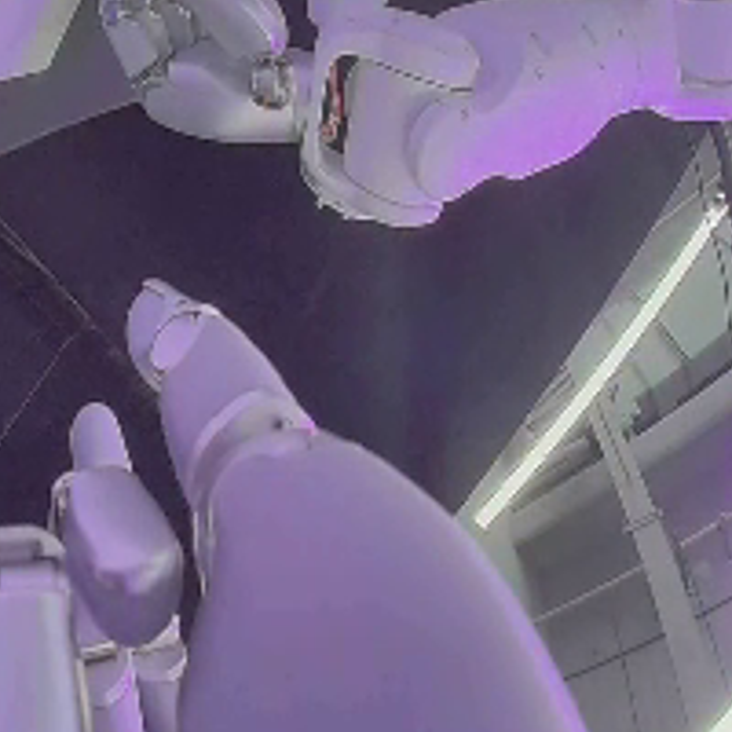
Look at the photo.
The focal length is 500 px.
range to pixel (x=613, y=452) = 2.75 m.
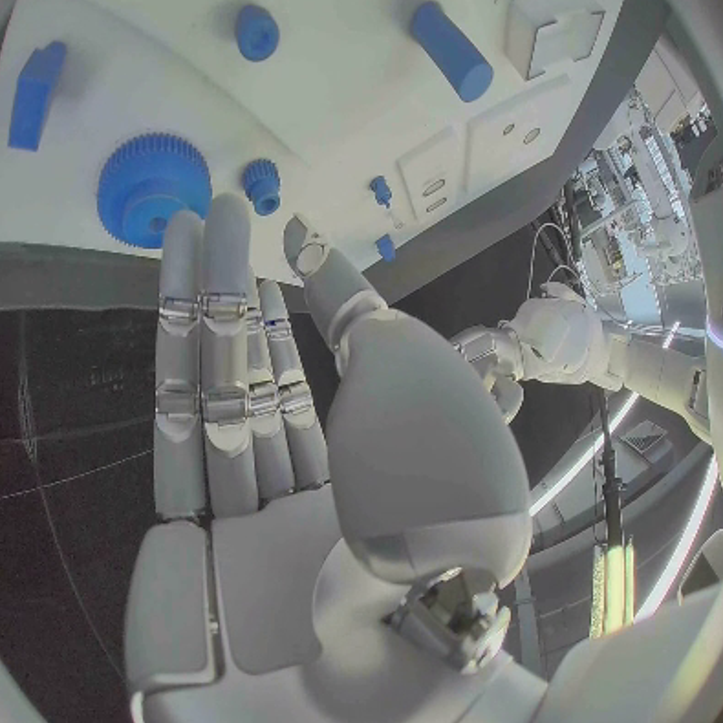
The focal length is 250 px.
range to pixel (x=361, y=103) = 0.10 m.
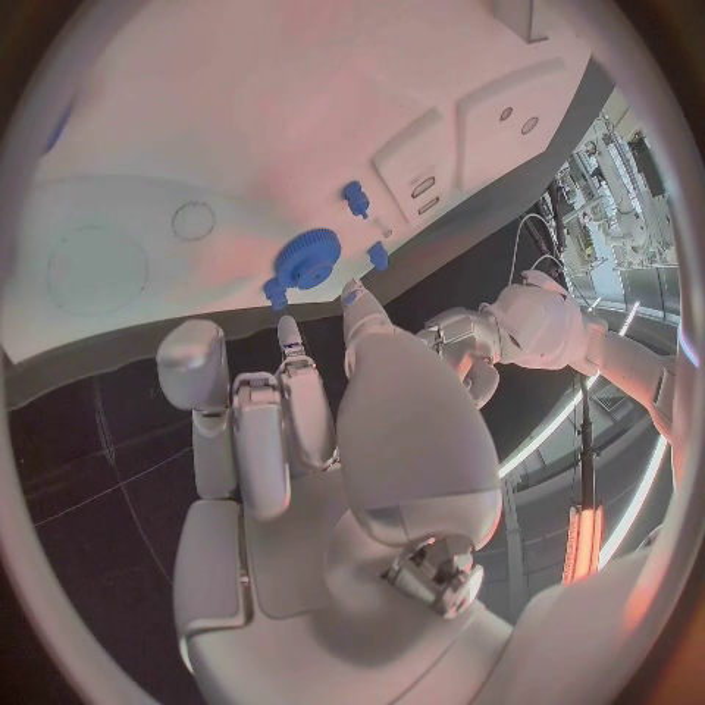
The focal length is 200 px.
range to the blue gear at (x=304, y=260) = 0.15 m.
